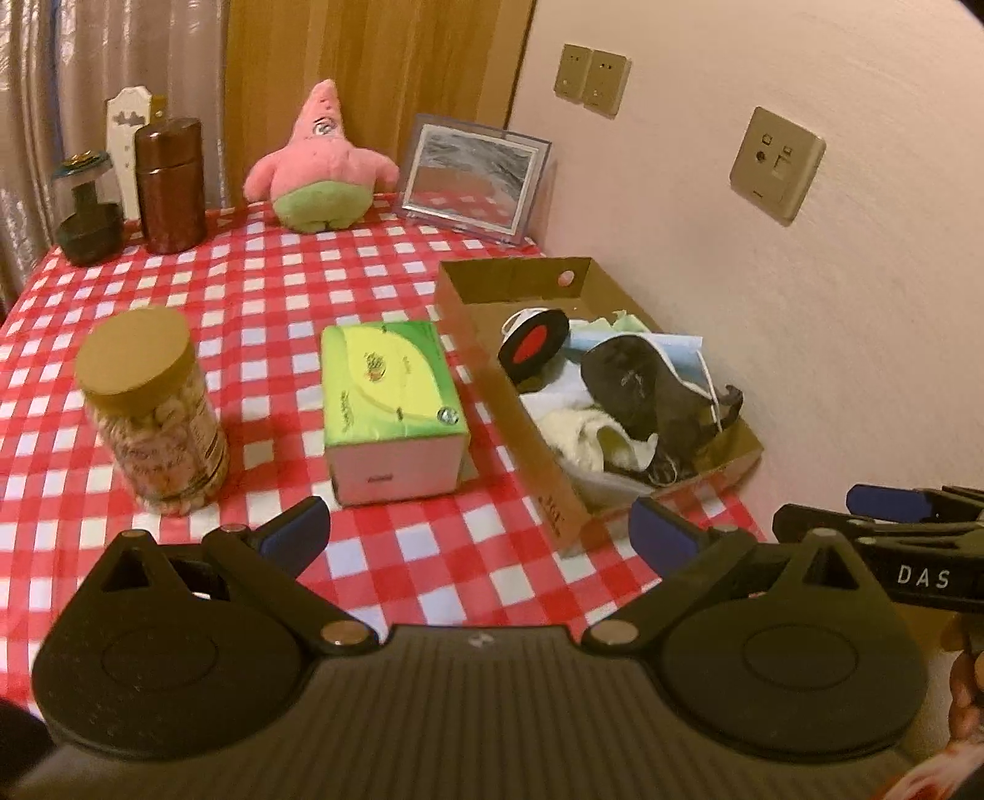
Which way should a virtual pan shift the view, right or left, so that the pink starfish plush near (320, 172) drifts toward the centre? left
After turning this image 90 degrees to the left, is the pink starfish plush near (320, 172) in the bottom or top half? bottom
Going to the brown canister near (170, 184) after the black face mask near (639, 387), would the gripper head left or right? left
